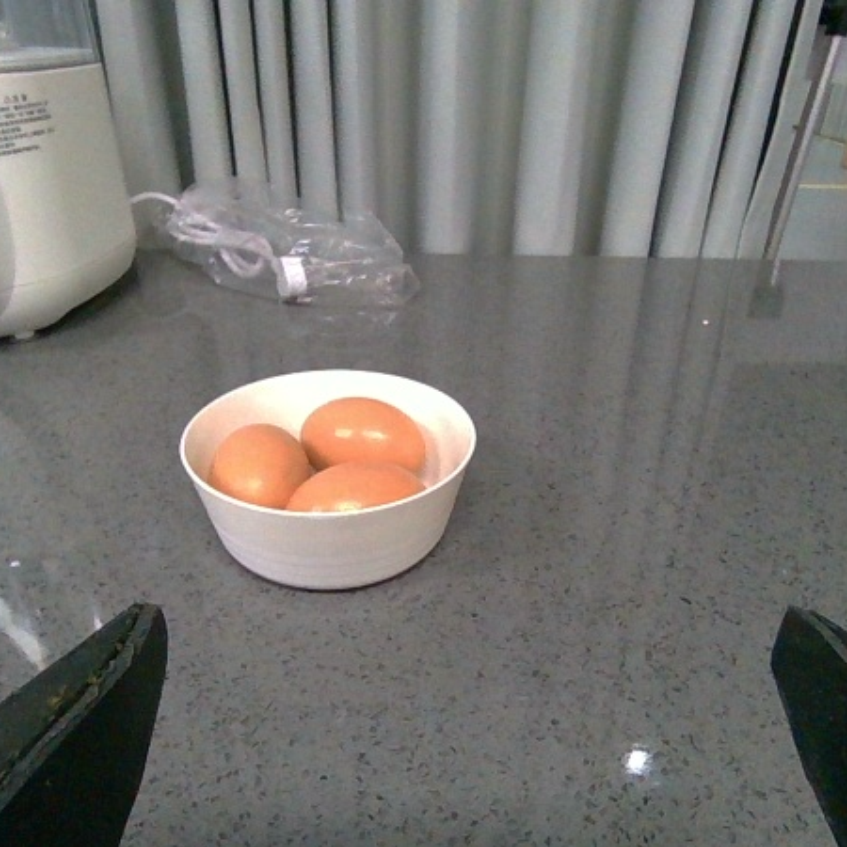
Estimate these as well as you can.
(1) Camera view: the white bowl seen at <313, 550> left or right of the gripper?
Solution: left
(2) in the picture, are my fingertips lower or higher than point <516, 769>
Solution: higher
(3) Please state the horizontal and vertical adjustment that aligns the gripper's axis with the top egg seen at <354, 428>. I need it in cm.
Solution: left by 2.7, down by 8.0
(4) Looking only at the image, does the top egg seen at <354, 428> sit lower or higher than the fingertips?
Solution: higher
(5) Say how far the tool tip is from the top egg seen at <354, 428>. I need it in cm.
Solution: 22.8
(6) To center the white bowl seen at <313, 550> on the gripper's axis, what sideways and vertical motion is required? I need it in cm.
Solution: left by 3.8, down by 9.3
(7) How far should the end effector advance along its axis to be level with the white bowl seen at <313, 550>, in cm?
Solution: 14.1
